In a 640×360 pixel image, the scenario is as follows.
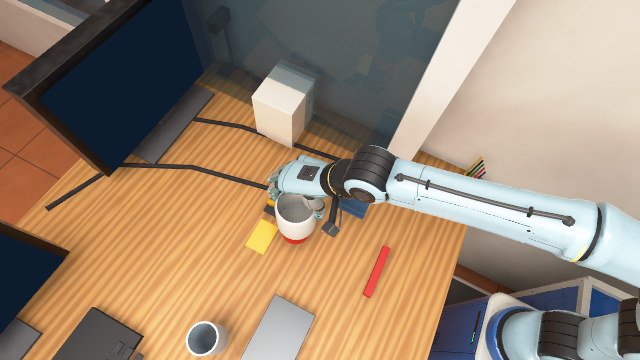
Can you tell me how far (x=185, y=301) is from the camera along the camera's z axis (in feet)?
2.840

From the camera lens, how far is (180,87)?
1038 mm

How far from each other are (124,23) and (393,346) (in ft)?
3.330

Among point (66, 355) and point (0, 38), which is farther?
point (0, 38)

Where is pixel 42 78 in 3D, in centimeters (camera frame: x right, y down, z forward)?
(-54.7, -20.0, 66.1)

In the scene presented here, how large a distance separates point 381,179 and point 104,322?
2.533 ft

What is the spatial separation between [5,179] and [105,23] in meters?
1.564

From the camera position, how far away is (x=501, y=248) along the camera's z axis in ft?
4.612

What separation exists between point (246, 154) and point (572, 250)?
0.867 m

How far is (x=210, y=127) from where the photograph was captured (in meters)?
1.101

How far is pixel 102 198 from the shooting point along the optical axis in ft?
3.177

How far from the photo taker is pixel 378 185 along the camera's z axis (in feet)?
1.635

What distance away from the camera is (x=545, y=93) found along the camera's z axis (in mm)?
762

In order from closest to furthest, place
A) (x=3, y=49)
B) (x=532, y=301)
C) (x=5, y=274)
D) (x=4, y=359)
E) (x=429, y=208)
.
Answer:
(x=429, y=208)
(x=5, y=274)
(x=4, y=359)
(x=532, y=301)
(x=3, y=49)

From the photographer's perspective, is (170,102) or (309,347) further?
(170,102)

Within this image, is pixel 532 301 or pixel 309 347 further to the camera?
pixel 532 301

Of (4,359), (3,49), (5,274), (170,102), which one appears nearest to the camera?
(5,274)

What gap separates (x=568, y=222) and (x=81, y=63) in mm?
907

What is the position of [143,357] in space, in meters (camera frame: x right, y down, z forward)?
(-0.423, 0.425, 0.804)

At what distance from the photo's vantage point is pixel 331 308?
0.885 meters

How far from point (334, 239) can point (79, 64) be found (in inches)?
28.92

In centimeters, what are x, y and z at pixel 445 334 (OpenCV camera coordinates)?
(46.1, 56.8, 123.3)

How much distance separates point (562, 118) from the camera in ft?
2.604
